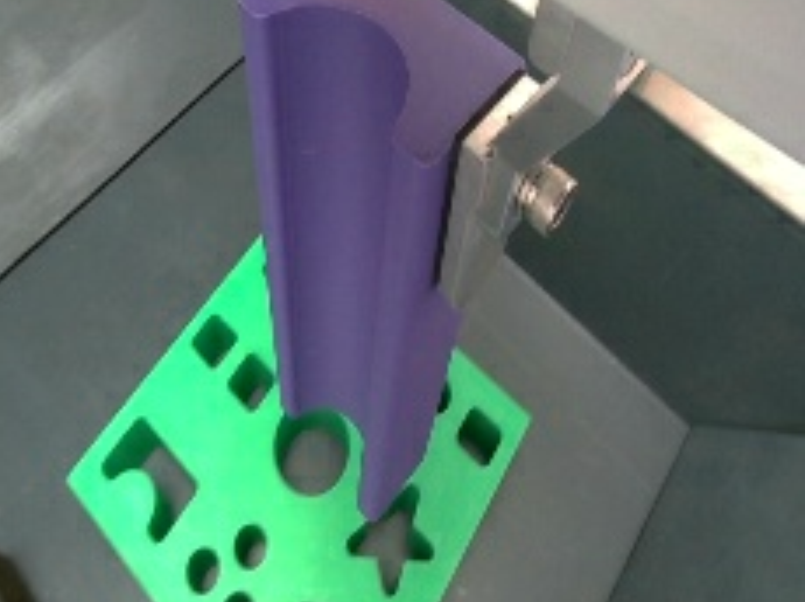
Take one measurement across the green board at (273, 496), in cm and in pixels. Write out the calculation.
Actual size ≈ 24.0 cm
Edges: (119, 414), (446, 588)
Size in the image = sqrt((446 - 119)^2 + (588 - 414)^2) = 370 px
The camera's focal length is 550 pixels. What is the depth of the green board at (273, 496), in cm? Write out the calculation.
Distance = focal length * actual size / size in the image = 550 * 24.0 / 370 = 35.7 cm
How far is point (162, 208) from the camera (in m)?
0.512
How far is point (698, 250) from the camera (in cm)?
38.1
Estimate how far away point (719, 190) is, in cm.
35.8
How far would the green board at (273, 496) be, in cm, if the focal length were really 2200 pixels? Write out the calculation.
Distance = focal length * actual size / size in the image = 2200 * 24.0 / 370 = 142.7 cm
